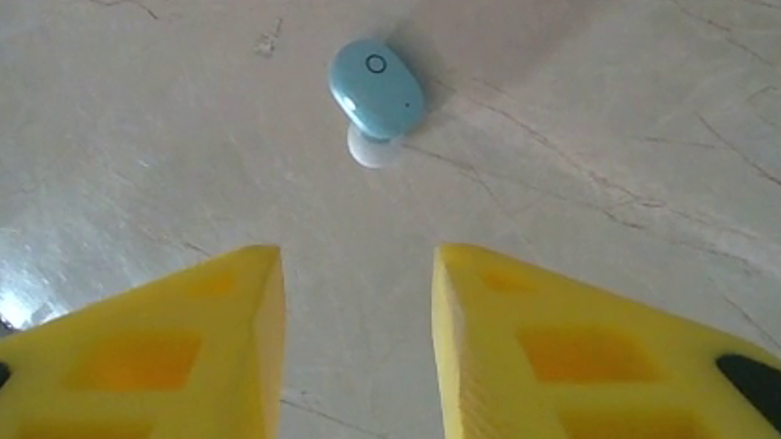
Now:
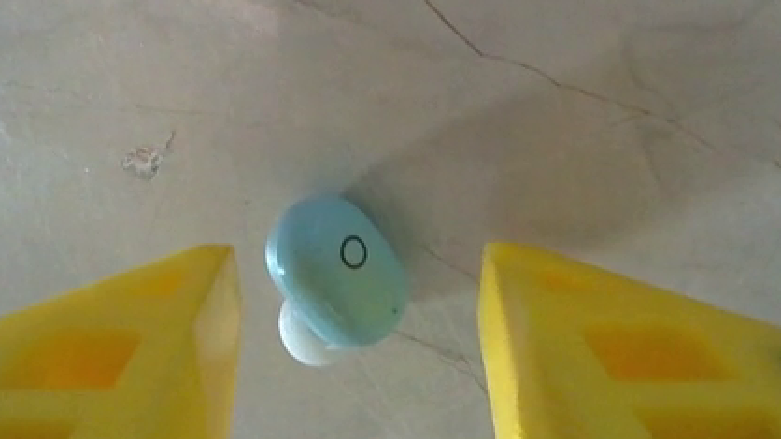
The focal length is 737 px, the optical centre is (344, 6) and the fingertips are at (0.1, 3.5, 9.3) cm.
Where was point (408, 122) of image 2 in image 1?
out of view
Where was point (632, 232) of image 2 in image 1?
[560, 42]
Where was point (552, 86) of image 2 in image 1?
out of view
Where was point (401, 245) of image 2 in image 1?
[421, 78]
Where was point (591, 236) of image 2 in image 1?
[534, 49]
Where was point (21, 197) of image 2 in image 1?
[199, 84]
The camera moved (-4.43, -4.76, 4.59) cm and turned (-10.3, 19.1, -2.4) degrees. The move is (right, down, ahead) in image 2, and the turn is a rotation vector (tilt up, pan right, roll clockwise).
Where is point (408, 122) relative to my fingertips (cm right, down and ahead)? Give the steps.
Same point in image 1: out of view, so can't triangulate
Depth by eye ≈ 9.9 cm
Right of the camera = (x - centre x) * depth / focal length = (408 - 344) * 9.9 / 737 = 0.9 cm
Down from the camera = (y - centre y) * depth / focal length = (122 - 6) * 9.9 / 737 = 1.6 cm
Offset = (right, down, depth) - fingertips = (0.9, 1.6, 9.9) - (0.1, 3.5, 9.3) = (0.8, -1.9, 0.6) cm
Would closing now pinch that exact spot? maybe
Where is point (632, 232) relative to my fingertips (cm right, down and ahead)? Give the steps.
Same point in image 1: (560, 42)
Lens distortion: small
Corrected for the turn = (560, 42) rotated by (10.3, -19.1, 2.4) degrees = (310, -87)
Disparity in x = 310 - 632 = -322 px
Pixels from centre = 310 - 344 = -34 px
Depth = (focal length * move right - pixels from centre * move ahead) / disparity = (737 * (-4.43) - (-34) * 4.59) / (-322) = (-3264.91 - (-156.06)) / (-322) = -3108.85 / (-322) = 9.7 cm
Right of the camera = (x - centre x) * depth / focal length = (632 - 344) * 9.7 / 737 = 3.8 cm
Down from the camera = (y - centre y) * depth / focal length = (232 - 6) * 9.7 / 737 = 3.0 cm
Offset = (right, down, depth) - fingertips = (3.8, 3.0, 9.7) - (0.1, 3.5, 9.3) = (3.7, -0.5, 0.4) cm
Would closing now pinch that exact spot? maybe
